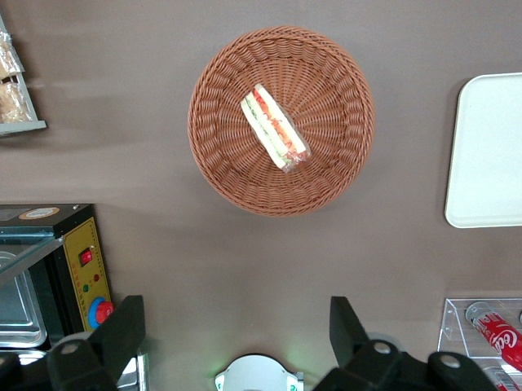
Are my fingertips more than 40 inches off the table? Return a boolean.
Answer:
false
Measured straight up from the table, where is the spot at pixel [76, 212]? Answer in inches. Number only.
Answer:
2
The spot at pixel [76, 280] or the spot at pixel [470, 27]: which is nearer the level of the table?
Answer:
spot at pixel [470, 27]
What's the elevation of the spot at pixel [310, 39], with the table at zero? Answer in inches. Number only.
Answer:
2
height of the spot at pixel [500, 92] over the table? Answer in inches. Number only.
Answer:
0
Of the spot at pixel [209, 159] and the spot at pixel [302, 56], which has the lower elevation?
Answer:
spot at pixel [302, 56]
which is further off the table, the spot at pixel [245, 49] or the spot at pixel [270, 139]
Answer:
spot at pixel [270, 139]
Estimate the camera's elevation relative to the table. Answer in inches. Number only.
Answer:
22
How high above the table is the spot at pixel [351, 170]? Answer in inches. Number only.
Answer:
2
